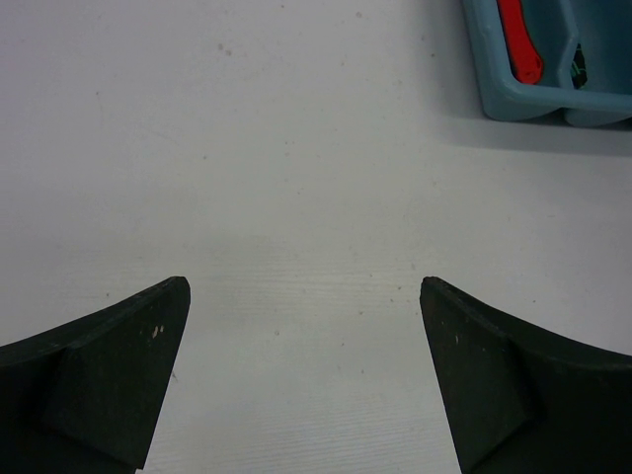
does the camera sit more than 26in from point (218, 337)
No
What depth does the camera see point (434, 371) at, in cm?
Roughly 38.7cm
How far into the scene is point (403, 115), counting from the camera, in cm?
Roughly 45.8cm
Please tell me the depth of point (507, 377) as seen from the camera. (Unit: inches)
Roughly 3.2in
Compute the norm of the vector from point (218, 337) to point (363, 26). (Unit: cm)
Roughly 40.6cm
